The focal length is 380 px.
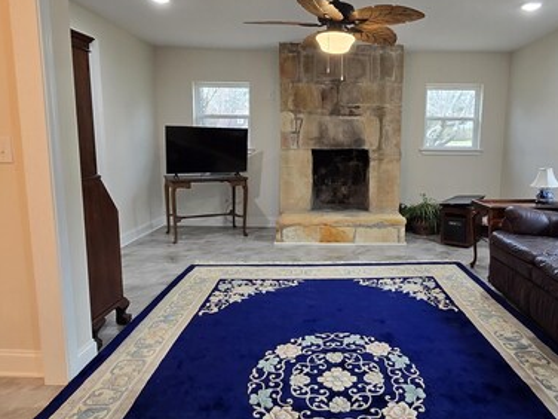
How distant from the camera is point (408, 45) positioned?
15.7 ft

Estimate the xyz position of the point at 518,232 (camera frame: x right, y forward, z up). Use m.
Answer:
(2.02, 2.94, -0.19)

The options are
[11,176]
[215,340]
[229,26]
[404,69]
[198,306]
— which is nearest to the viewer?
[11,176]

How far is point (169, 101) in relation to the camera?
18.4ft

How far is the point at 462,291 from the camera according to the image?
300 cm

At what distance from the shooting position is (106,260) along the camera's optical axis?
2670mm

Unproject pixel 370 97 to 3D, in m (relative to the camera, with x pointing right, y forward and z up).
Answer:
(1.25, 4.90, 1.51)

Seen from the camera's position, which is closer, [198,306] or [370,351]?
[370,351]

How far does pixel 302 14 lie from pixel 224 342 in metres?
3.17

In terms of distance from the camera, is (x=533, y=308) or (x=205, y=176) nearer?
(x=533, y=308)

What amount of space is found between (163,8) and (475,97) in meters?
4.25

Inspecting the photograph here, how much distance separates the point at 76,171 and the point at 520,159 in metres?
5.09

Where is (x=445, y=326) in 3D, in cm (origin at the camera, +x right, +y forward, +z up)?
(115, 248, -79)

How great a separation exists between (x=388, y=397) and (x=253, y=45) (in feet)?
15.1

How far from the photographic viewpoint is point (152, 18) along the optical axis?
13.8 ft

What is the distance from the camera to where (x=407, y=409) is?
1.75 meters

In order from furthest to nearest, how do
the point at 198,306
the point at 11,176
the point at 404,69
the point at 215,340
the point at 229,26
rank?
the point at 404,69 > the point at 229,26 > the point at 198,306 > the point at 215,340 > the point at 11,176

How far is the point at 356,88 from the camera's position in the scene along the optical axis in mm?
4898

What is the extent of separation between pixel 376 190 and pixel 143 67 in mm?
3520

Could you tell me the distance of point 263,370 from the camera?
6.97ft

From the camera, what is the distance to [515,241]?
8.83 feet

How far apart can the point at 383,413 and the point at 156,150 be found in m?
4.91

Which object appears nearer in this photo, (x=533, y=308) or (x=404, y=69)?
(x=533, y=308)
